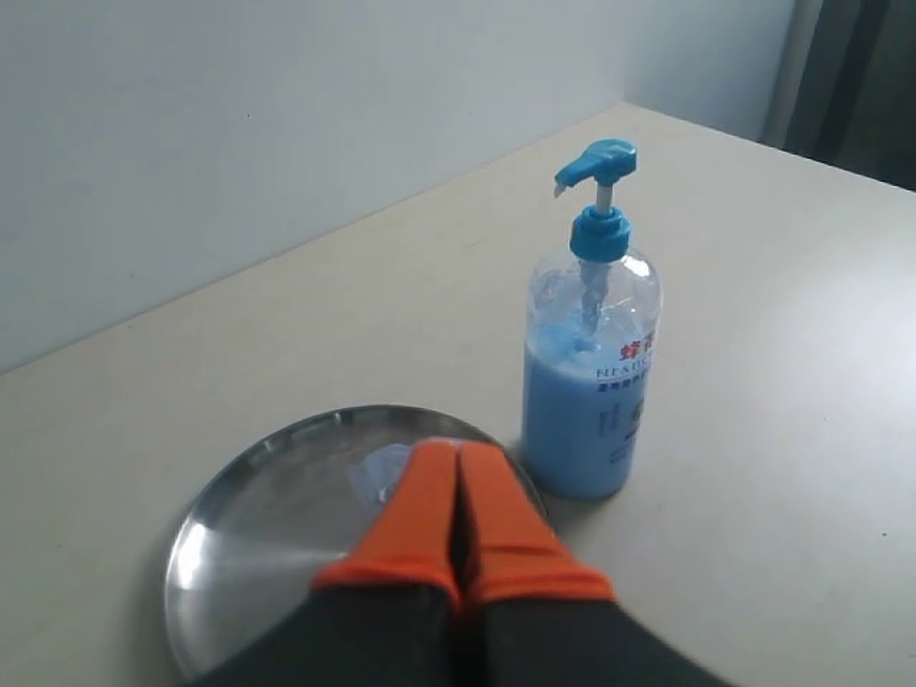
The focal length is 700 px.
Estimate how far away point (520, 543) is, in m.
0.085
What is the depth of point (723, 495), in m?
0.515
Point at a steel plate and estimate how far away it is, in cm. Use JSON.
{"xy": [245, 557], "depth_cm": 47.8}
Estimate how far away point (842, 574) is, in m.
0.464
